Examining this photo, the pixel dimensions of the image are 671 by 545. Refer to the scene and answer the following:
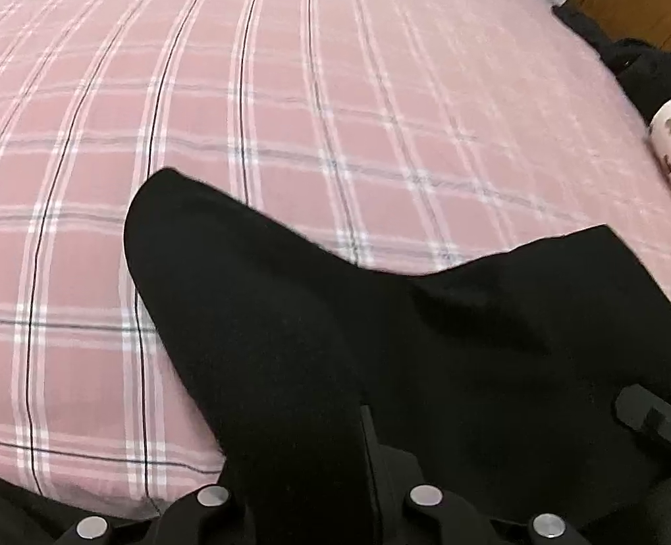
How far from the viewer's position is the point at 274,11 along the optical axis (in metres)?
0.512

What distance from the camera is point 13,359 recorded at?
0.210 m

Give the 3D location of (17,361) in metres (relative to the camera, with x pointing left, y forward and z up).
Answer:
(0.219, 0.211, -0.055)

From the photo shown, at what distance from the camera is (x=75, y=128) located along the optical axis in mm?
316

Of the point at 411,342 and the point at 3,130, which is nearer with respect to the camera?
the point at 411,342

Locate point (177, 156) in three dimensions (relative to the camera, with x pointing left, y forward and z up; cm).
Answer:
(13.7, 32.7, 10.4)

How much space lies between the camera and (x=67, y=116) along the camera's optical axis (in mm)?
321

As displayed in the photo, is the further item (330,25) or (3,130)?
(330,25)

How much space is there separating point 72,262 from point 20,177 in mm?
119

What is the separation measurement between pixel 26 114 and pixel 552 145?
0.697 m

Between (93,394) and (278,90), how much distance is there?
350 mm

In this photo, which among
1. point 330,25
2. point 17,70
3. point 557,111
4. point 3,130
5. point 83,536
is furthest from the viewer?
point 557,111

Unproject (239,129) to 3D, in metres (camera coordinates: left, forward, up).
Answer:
(0.090, 0.364, 0.139)

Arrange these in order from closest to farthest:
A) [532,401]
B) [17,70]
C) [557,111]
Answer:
[532,401] < [17,70] < [557,111]

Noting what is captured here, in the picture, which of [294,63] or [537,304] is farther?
[294,63]

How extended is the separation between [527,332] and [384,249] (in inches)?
6.55

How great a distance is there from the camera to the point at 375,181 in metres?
0.378

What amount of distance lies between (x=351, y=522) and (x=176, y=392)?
0.671 feet

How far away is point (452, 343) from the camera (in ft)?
0.678

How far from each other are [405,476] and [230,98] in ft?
1.307

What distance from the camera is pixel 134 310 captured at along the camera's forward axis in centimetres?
25.5

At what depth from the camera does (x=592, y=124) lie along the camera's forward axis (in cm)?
67.0

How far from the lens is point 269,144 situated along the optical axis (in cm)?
36.4
